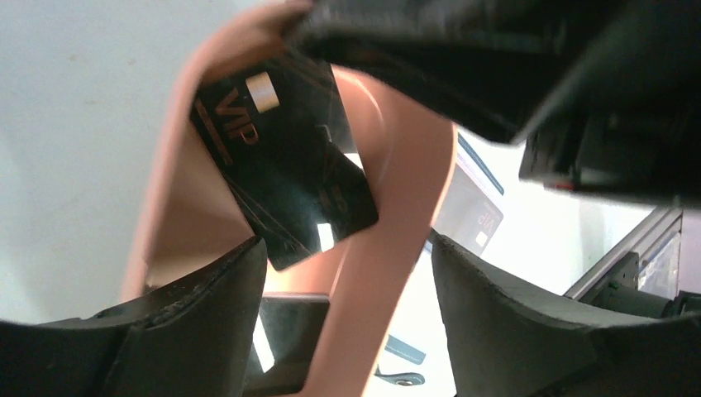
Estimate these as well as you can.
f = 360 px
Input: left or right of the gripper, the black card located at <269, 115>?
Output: Left
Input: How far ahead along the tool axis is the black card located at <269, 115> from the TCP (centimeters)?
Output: 3.0 cm
